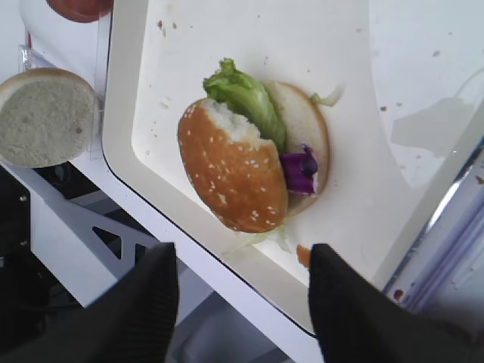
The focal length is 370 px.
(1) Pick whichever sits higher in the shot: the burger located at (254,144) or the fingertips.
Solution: the burger located at (254,144)
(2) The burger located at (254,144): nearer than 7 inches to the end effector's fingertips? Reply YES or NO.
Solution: YES
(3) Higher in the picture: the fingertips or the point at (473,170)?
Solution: the point at (473,170)
